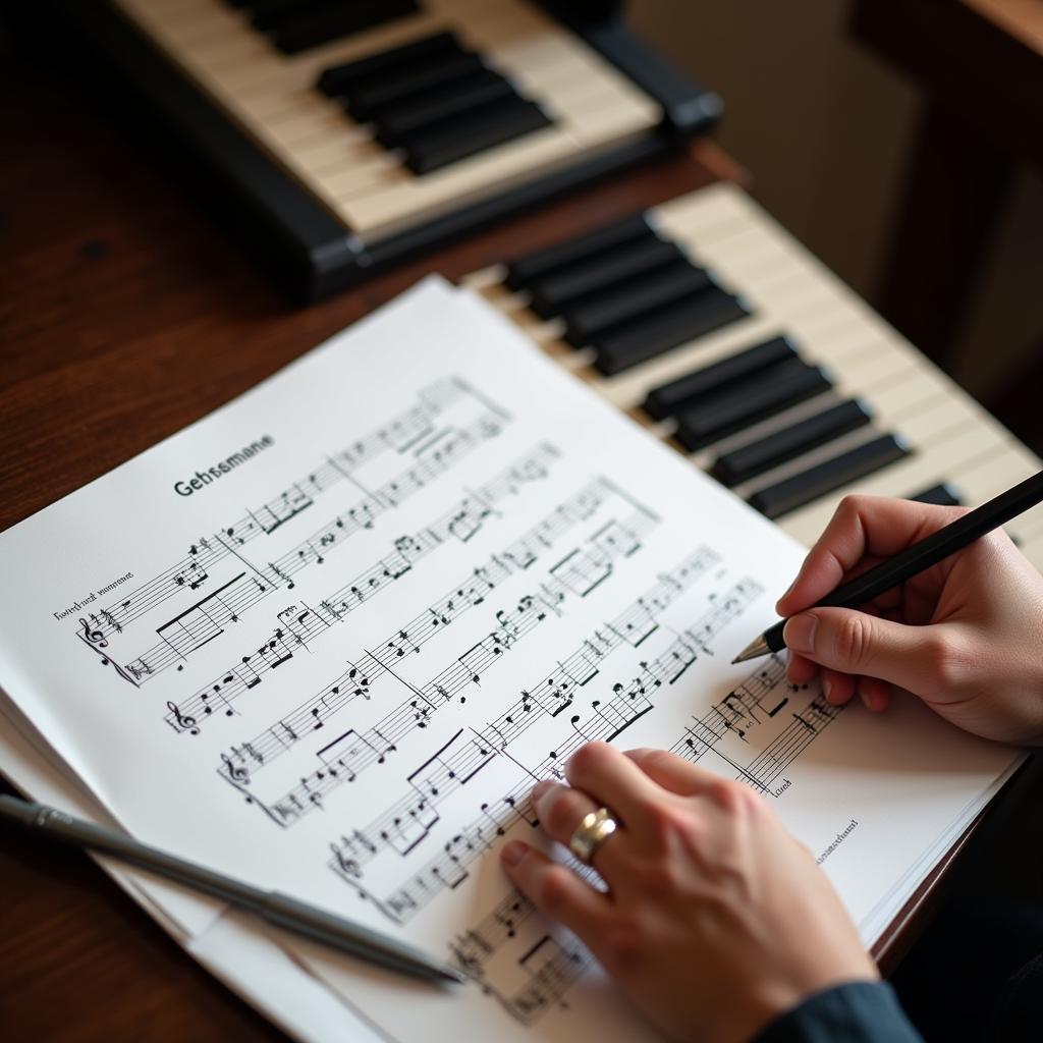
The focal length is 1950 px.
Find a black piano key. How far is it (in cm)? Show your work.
Pixel: (788, 442)
Edge pixels: (713, 476), (866, 408)
Apparent size = sqrt((866 - 713)**2 + (476 - 408)**2) = 167 px
Actual size ~ 7.6 cm
Depth = focal length * actual size / apparent size = 1950 * 7.6 / 167 = 88.7 cm
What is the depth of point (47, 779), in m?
0.729
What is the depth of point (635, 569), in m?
0.819
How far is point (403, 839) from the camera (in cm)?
72.5
